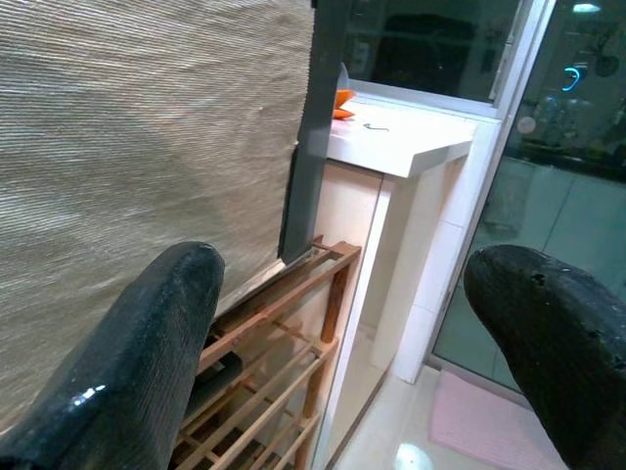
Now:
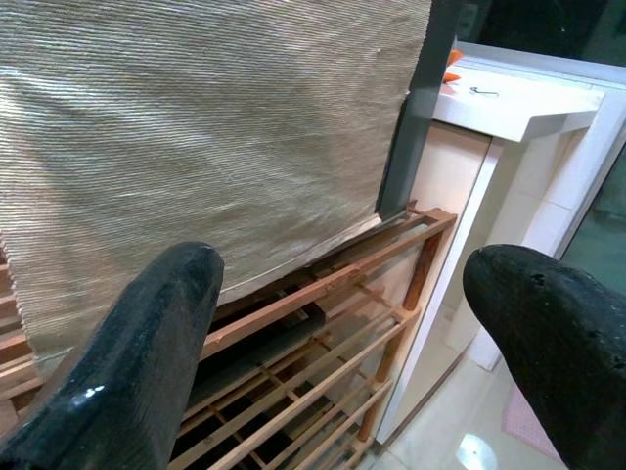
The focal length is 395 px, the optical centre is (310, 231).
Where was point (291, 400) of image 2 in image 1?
[211, 461]
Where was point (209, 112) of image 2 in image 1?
[74, 190]
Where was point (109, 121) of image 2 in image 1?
out of view
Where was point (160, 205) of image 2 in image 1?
[20, 295]
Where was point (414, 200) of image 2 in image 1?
[319, 235]
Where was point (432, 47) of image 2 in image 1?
[316, 99]
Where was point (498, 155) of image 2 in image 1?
[391, 189]
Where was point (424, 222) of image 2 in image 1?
[331, 257]
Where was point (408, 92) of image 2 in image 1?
[297, 142]
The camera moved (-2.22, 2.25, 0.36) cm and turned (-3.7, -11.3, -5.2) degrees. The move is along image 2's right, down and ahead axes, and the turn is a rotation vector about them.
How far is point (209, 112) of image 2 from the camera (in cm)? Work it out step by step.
In image 1: (74, 190)
Lens distortion: small
With the camera's turn undone = (74, 190) rotated by (3.7, 11.3, 5.2) degrees = (173, 153)
Parallax in y = 153 - 112 = 41 px
Pixels from centre = 153 - 231 = -78 px
Depth = (focal length · move down - pixels from centre · move ahead) / parallax = (395 · 2.25 - (-78) · 0.36) / 41 = (888.75 - (-28.08)) / 41 = 916.83 / 41 = 22.4 cm
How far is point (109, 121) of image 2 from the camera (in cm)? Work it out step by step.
In image 1: out of view, so can't triangulate
Depth ≈ 18.8 cm
